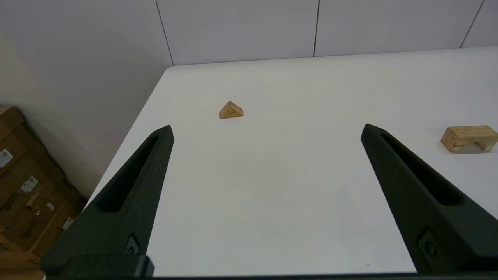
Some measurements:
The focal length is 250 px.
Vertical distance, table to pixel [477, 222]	8.8 in
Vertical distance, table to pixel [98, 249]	9.1 in
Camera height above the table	11.4 in
